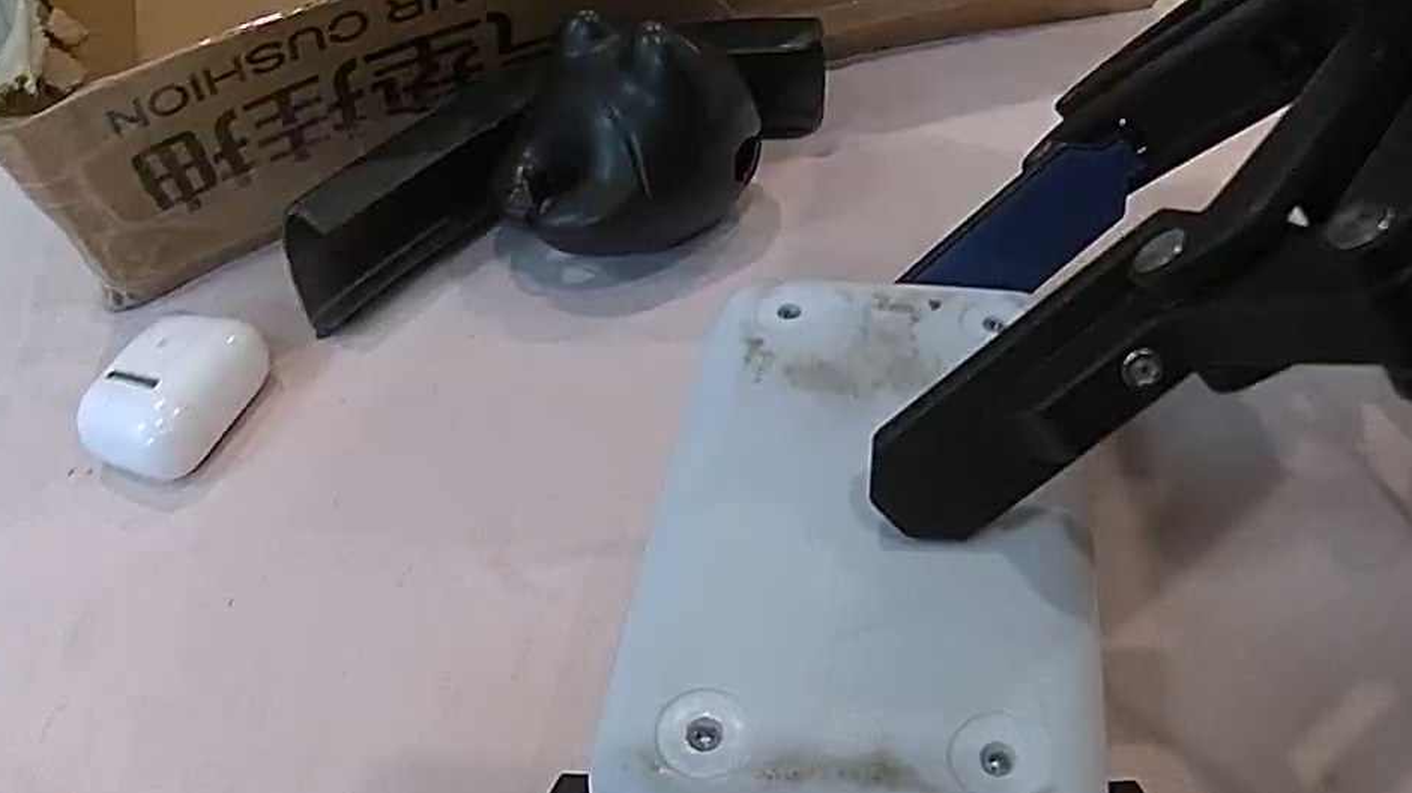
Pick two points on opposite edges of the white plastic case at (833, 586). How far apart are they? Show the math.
Actual size ≈ 6.2 cm
Edges: (637, 576), (1095, 600)
Apparent size = √((1095 − 637)² + (600 − 576)²) = 459 px
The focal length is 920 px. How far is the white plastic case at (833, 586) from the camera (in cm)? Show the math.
Depth = focal length × actual size ÷ apparent size = 920 × 6.2 ÷ 459 = 12.4 cm
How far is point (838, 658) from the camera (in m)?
0.116
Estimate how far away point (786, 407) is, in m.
0.140
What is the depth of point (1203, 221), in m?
0.094
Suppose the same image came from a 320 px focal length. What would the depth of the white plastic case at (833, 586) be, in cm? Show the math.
Depth = focal length × actual size ÷ apparent size = 320 × 6.2 ÷ 459 = 4.3 cm
